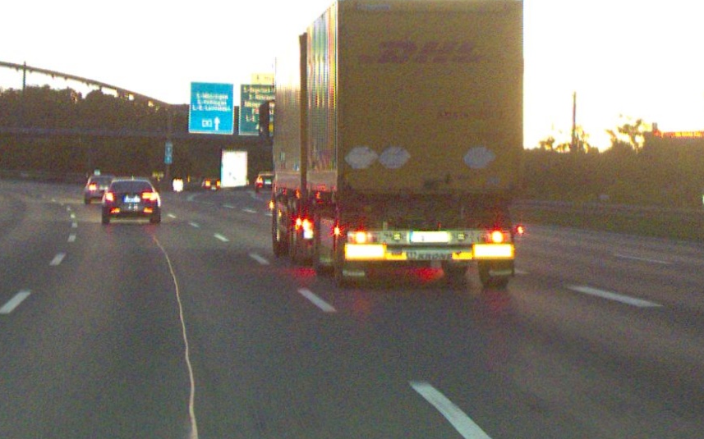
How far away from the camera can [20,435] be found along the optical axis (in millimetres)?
16596

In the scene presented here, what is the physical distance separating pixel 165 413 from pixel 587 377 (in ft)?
13.7

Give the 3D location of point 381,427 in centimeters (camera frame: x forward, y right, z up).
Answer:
(1703, 18, -124)

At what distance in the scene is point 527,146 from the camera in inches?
1472

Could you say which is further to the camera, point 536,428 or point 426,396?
point 426,396

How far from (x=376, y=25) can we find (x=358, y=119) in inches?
81.9

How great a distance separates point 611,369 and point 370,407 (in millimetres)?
4077

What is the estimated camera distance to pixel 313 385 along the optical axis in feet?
67.1

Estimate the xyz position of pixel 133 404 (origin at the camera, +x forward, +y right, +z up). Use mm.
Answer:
(18697, -1455, -1224)

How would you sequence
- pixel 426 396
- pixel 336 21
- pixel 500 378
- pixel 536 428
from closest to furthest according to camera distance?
pixel 536 428
pixel 426 396
pixel 500 378
pixel 336 21

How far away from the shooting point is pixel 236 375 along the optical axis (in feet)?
70.5

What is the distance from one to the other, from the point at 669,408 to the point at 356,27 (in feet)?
70.9

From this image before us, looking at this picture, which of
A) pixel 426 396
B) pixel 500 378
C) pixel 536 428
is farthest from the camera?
pixel 500 378

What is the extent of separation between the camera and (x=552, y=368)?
22066 mm

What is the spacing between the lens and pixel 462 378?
2082 centimetres

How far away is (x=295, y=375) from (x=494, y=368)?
1663 millimetres

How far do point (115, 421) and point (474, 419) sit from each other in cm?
223

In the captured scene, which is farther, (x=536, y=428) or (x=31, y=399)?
(x=31, y=399)

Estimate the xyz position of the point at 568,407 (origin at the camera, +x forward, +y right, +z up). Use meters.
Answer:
(18.36, 1.40, -1.21)

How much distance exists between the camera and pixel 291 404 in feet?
61.2

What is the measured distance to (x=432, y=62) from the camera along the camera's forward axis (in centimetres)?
3727

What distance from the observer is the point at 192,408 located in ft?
59.9
